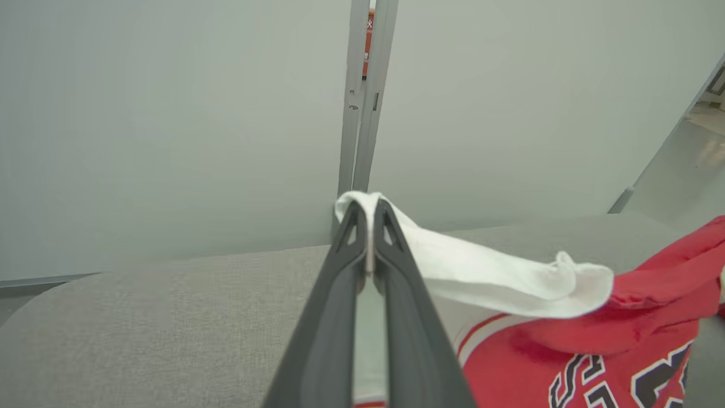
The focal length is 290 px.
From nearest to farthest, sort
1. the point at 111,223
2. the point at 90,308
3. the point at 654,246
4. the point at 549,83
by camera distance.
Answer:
the point at 90,308 < the point at 654,246 < the point at 111,223 < the point at 549,83

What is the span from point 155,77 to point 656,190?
144.3 centimetres

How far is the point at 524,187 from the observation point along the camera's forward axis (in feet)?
2.708

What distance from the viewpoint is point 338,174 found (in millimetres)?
655

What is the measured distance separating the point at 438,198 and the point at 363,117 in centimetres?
32.0

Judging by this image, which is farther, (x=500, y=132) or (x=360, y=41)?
(x=500, y=132)

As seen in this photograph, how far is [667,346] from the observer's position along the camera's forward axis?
20.7cm

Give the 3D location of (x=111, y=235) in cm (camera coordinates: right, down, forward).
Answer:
(-54.3, 6.8, 60.3)

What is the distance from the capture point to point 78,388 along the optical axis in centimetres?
23.7

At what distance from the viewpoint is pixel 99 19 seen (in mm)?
388

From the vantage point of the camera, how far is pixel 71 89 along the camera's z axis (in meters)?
0.431

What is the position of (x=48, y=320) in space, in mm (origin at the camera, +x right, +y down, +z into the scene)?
(-330, 123, 285)

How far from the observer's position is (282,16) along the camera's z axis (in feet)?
1.466

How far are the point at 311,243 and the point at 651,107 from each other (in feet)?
3.322

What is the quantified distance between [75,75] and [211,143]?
0.221 metres

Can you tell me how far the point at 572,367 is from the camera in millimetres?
212

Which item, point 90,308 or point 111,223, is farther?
point 111,223

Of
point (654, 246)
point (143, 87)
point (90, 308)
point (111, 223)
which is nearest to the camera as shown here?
point (90, 308)

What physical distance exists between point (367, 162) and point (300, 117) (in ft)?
0.598

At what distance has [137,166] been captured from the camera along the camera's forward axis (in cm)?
53.2

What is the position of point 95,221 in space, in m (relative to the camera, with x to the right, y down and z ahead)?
(-0.555, 0.037, 0.575)

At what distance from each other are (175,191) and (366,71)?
457 mm

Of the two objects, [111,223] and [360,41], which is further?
[111,223]
